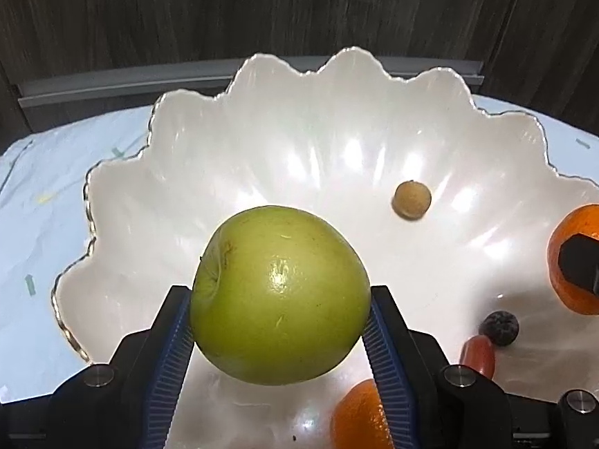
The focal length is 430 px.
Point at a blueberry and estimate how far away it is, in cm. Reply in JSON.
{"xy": [499, 327], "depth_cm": 20.1}
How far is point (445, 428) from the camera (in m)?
0.07
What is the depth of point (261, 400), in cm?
19.0
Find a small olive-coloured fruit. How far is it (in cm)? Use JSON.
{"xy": [411, 199], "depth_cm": 25.0}
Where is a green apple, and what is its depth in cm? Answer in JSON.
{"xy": [281, 296], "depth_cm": 9.2}
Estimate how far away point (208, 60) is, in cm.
44.7
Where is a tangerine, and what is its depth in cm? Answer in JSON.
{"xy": [357, 430], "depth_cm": 15.4}
